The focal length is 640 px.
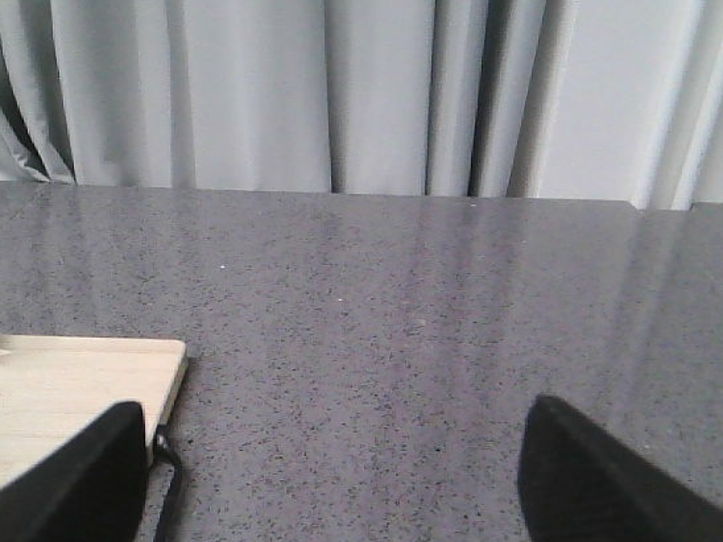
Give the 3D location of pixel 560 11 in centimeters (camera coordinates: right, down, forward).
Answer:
(20.7, -27.2, 68.5)

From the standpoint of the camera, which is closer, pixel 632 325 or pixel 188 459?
pixel 188 459

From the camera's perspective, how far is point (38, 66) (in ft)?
2.201

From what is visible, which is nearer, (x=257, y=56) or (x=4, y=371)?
(x=4, y=371)

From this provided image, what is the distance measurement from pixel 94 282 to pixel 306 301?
182 millimetres

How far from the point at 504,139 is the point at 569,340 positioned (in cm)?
31.0

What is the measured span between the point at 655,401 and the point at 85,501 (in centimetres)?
43.6

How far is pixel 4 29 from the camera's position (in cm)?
64.4

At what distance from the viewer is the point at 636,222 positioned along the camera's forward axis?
0.725 meters

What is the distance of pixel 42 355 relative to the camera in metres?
0.425

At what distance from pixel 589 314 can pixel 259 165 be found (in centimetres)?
39.5

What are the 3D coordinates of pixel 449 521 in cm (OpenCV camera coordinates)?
(4.6, 13.3, 34.6)

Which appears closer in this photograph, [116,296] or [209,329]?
[209,329]

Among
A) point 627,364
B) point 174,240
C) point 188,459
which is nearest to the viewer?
point 188,459

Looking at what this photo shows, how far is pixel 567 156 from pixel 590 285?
0.225 metres

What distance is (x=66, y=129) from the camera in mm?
713

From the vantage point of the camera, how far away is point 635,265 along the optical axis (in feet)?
2.072

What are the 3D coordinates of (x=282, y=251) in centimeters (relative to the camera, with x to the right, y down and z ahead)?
(-7.6, -1.9, 61.8)

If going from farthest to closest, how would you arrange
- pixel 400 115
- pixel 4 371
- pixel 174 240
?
pixel 400 115 > pixel 174 240 > pixel 4 371

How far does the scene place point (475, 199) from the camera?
0.761 metres

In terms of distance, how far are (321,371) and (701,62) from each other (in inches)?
21.08

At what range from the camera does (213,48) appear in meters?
0.688

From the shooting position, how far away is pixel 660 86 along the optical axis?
713 mm
